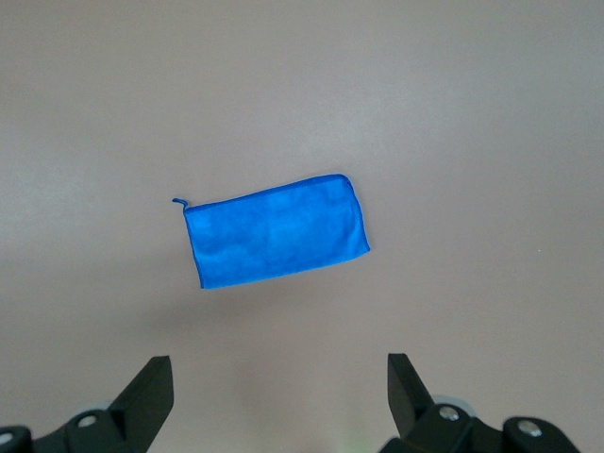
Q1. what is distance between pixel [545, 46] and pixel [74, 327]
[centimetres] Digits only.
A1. 94.1

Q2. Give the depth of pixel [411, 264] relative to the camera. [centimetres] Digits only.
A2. 64.1

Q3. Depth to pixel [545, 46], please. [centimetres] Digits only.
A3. 59.1

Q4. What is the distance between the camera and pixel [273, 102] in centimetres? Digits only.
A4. 60.4

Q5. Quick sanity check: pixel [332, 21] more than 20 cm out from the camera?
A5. yes

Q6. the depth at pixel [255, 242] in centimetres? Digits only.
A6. 63.2

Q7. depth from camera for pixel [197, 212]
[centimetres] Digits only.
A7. 62.6

